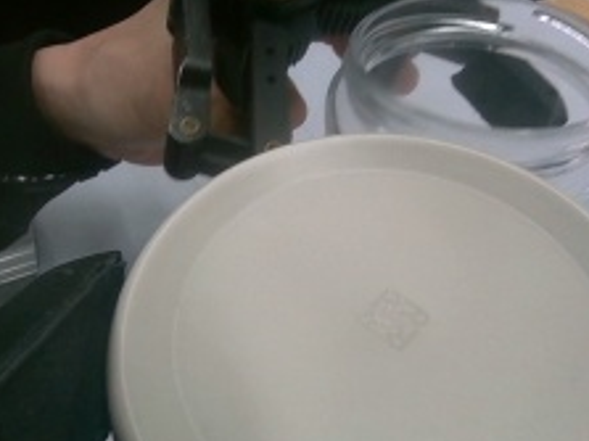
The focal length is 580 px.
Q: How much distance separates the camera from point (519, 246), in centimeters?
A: About 8.6 centimeters from the camera.
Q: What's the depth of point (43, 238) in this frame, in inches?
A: About 14.6 inches from the camera.
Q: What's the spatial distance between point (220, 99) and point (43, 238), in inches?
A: Close to 9.4 inches.
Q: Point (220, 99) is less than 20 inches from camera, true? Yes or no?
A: Yes
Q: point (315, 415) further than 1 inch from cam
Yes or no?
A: Yes
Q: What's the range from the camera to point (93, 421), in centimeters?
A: 7.8 centimeters or so.
